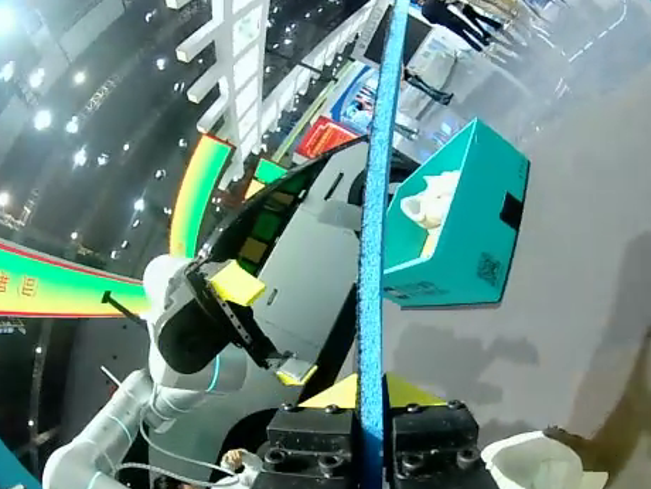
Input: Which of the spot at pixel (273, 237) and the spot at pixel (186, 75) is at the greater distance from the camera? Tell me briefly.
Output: the spot at pixel (186, 75)
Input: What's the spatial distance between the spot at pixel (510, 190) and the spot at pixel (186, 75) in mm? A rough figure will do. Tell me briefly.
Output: Approximately 6317 millimeters.
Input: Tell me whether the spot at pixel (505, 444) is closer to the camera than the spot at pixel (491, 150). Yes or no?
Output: yes
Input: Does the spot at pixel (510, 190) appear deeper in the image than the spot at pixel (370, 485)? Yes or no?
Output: yes
